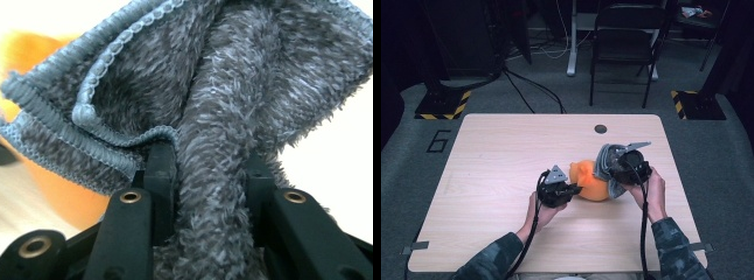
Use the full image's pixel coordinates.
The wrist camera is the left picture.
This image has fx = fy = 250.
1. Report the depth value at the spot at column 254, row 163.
Around 8.1 cm.
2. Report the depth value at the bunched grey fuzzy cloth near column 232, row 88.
Around 8.4 cm.
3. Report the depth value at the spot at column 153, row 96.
Around 8.7 cm.
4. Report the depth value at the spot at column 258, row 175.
Around 7.5 cm.
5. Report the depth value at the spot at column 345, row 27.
Around 8.6 cm.
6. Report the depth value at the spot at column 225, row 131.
Around 7.9 cm.
